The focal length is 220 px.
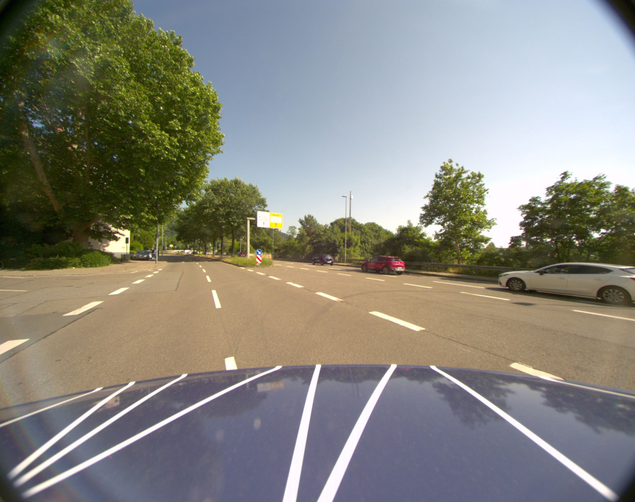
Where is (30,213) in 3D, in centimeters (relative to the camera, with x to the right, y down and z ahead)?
(-2547, -352, 1972)

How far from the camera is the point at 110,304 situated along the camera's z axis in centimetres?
688

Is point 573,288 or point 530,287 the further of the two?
point 530,287

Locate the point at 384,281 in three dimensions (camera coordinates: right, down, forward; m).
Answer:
(4.01, 1.71, 13.72)

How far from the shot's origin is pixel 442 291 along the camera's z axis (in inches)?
407

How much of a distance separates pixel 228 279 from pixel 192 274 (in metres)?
4.60

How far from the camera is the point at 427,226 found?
22.4 meters

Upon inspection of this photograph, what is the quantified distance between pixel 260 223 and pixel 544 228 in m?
29.2

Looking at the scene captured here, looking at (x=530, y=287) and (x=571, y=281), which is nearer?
(x=571, y=281)

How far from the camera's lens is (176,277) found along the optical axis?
1396 centimetres

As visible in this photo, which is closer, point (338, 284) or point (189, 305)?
point (189, 305)

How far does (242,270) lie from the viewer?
59.7ft

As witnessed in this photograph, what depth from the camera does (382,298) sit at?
7865 millimetres

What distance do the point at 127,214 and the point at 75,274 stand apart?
5.39m

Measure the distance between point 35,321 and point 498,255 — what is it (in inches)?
936

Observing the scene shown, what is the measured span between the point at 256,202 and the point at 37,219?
800 inches

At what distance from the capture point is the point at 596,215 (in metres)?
12.9

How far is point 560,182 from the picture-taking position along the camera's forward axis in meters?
14.7

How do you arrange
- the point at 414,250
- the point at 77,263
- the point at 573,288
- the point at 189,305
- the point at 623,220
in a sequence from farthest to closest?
the point at 414,250
the point at 77,263
the point at 623,220
the point at 573,288
the point at 189,305

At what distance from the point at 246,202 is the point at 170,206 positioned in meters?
10.0

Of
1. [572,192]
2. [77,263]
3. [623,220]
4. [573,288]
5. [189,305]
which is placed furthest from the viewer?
[77,263]

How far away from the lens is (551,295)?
9751 millimetres

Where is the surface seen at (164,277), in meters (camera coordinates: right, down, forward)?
(-9.69, 1.47, 13.98)
